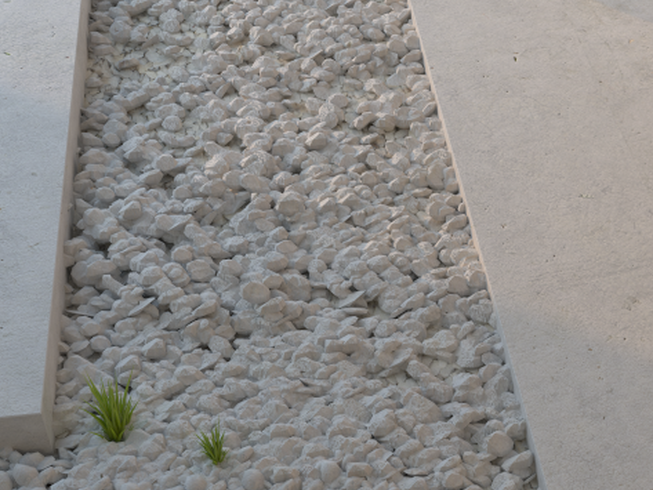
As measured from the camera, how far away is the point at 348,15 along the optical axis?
324 cm

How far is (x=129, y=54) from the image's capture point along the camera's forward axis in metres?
3.18

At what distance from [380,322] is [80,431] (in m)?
0.59

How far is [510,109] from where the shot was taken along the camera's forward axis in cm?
286

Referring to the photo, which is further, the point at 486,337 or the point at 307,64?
the point at 307,64

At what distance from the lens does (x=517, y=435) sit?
7.04ft

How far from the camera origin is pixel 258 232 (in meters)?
2.58

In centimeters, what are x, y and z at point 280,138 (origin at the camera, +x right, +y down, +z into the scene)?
(-10, -24, 283)

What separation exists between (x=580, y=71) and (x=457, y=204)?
0.59 m

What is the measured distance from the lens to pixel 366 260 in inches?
98.4

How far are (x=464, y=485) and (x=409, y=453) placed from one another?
0.11 m

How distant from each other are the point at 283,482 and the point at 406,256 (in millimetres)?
635

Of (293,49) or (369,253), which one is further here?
(293,49)

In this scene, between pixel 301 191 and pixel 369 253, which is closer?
pixel 369 253

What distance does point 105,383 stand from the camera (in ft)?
7.45

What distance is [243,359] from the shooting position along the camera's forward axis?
2.31m

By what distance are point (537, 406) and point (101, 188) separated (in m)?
1.06

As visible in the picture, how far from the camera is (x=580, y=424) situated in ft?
6.95

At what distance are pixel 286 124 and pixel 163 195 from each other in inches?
14.2

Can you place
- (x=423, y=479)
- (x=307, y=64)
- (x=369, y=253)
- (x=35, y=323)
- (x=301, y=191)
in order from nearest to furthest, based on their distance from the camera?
(x=423, y=479)
(x=35, y=323)
(x=369, y=253)
(x=301, y=191)
(x=307, y=64)

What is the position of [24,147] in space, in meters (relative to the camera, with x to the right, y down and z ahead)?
(-0.64, -0.21, 2.70)

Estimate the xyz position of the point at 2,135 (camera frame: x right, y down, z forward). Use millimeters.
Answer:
(-691, -232, 2728)

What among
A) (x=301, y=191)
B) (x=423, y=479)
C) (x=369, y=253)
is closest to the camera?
(x=423, y=479)
